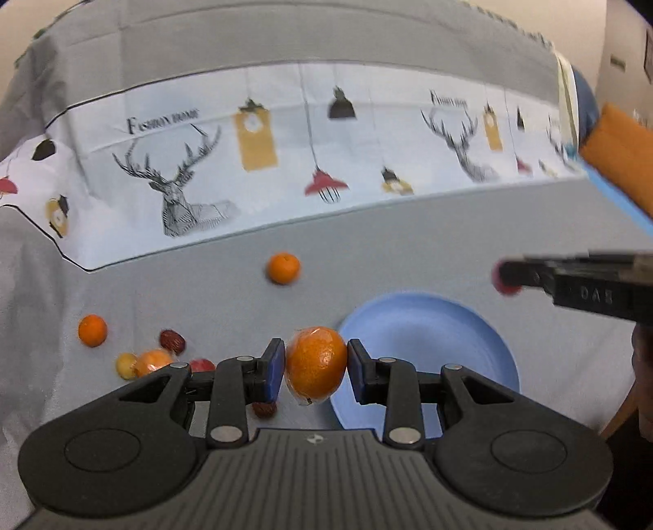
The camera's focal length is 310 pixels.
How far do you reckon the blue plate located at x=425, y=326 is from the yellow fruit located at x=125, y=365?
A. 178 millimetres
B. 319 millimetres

B.

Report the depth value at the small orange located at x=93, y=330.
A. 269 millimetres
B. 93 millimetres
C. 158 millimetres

A.

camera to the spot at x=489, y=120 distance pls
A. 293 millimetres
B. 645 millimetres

B.

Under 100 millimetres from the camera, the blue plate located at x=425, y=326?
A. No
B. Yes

A.

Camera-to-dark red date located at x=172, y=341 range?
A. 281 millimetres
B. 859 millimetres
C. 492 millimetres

A.

